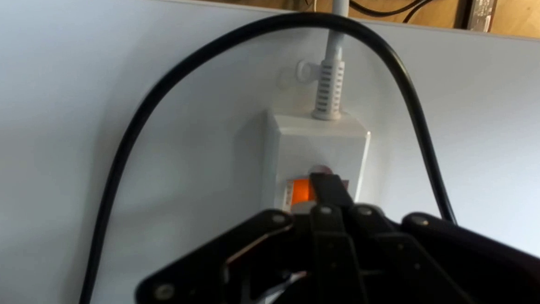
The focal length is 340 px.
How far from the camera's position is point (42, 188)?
20.7 centimetres

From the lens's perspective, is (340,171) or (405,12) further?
(405,12)

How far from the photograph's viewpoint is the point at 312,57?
188mm

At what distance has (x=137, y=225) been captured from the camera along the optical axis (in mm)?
221

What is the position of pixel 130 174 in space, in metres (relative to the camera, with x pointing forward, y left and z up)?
(0.208, 0.086, -0.014)

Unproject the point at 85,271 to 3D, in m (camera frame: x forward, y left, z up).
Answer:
(0.232, 0.128, -0.083)

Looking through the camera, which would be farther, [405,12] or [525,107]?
[405,12]

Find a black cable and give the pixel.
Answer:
[106,189]

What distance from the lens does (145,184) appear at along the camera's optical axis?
21.1 centimetres

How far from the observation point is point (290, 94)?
0.641 feet

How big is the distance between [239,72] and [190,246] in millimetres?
122

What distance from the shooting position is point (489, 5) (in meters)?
0.898

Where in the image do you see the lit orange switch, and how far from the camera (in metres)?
[300,190], 0.178 metres

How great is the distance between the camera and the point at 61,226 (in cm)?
21.7

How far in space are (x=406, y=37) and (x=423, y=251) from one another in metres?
0.135

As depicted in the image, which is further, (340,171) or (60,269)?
(60,269)

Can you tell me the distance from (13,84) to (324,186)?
17.5cm

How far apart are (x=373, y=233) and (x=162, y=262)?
0.171m

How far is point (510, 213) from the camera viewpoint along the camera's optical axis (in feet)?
0.799
